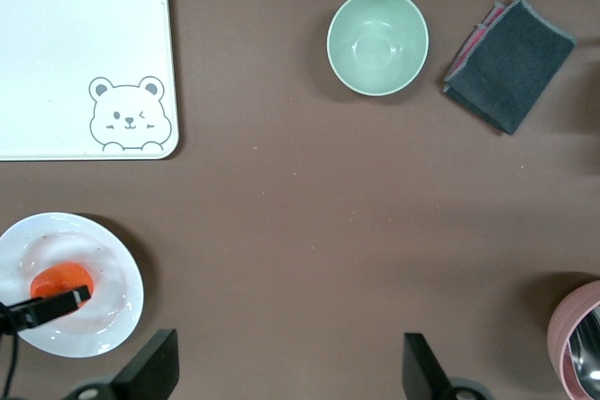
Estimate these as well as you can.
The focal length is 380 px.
<question>how far left right up down to get on the green bowl at [379, 32]
(Unit: inches)</question>
<answer>3.6 inches to the right and 9.4 inches up in the gripper frame.</answer>
<question>Moving forward 30 inches along where it's aimed, does the hand stay short of the green bowl at [379, 32]?</question>
<answer>no</answer>
